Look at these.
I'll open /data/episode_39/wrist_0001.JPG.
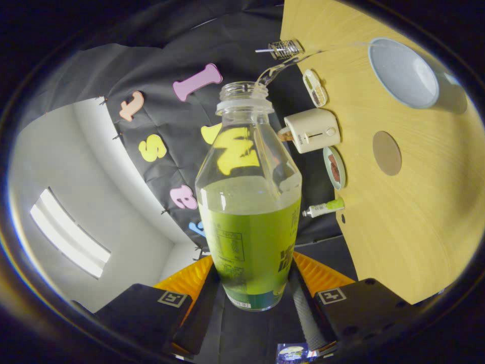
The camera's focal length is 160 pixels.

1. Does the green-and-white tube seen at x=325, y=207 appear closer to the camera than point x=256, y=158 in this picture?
no
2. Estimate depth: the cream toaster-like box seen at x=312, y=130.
Relative to the camera, the cream toaster-like box seen at x=312, y=130 sits at a depth of 0.508 metres.
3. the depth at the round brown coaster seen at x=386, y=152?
The camera is separated from the round brown coaster seen at x=386, y=152 by 0.252 metres.
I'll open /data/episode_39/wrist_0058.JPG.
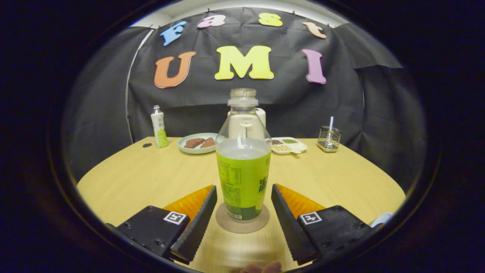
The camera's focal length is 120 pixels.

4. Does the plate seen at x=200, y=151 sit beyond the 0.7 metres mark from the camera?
no
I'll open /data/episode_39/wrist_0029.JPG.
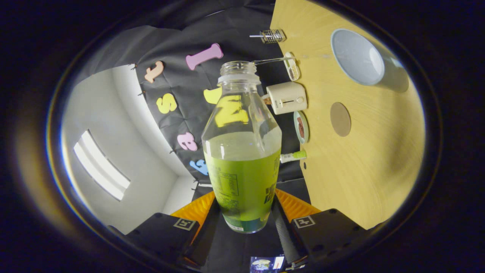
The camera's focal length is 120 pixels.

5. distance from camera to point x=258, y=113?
Point x=258, y=113 sits 0.078 metres from the camera.
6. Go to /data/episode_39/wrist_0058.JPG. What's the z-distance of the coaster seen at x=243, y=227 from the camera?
The depth of the coaster seen at x=243, y=227 is 0.139 metres.
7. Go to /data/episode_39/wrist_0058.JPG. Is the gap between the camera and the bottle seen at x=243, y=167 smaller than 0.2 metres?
yes
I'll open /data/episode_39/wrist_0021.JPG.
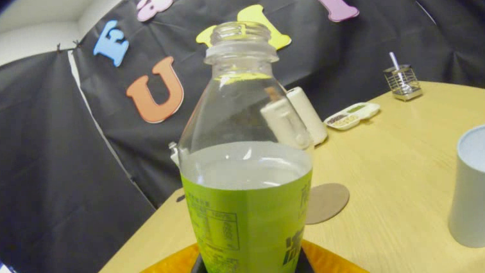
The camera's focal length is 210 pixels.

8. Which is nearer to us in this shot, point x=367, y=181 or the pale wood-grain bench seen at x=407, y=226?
In the depth comparison of point x=367, y=181 and the pale wood-grain bench seen at x=407, y=226, the closer one is the pale wood-grain bench seen at x=407, y=226.
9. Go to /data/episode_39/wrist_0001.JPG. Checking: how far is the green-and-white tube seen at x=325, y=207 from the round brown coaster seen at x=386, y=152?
The estimated distance from the round brown coaster seen at x=386, y=152 to the green-and-white tube seen at x=325, y=207 is 0.557 metres.
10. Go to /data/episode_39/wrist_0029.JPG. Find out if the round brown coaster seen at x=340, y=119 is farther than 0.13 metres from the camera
yes
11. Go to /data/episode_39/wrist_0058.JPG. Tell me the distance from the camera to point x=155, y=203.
The camera sees point x=155, y=203 at a depth of 0.157 metres.
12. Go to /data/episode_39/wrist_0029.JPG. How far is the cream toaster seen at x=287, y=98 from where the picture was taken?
The depth of the cream toaster seen at x=287, y=98 is 0.521 metres.
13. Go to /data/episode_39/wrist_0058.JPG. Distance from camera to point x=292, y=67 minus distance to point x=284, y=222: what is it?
With point x=284, y=222 set to zero depth, point x=292, y=67 sits at 0.481 metres.
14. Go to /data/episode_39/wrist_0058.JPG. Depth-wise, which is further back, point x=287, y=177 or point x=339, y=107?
Of point x=287, y=177 and point x=339, y=107, the camera is farther from point x=339, y=107.
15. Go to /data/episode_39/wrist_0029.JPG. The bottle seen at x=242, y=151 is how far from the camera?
The bottle seen at x=242, y=151 appears at a camera distance of 0.071 metres.
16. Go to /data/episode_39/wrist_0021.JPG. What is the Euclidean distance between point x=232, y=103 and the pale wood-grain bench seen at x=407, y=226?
Going straight from point x=232, y=103 to the pale wood-grain bench seen at x=407, y=226 covers 0.221 metres.
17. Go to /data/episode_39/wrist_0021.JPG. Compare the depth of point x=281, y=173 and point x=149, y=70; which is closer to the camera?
Between point x=281, y=173 and point x=149, y=70, the one that comes first in depth is point x=281, y=173.
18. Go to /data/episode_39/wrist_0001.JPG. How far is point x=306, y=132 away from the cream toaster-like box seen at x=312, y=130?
The actual distance between point x=306, y=132 and the cream toaster-like box seen at x=312, y=130 is close to 0.027 metres.
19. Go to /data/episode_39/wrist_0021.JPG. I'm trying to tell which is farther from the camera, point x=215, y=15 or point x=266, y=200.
Of point x=215, y=15 and point x=266, y=200, the one with the larger depth is point x=215, y=15.
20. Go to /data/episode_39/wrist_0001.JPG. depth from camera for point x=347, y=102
From the look of it, point x=347, y=102 is 0.355 metres from the camera.
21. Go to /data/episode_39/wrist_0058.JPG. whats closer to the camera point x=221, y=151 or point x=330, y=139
Point x=221, y=151 and point x=330, y=139 differ in depth, and the closer of them is point x=221, y=151.
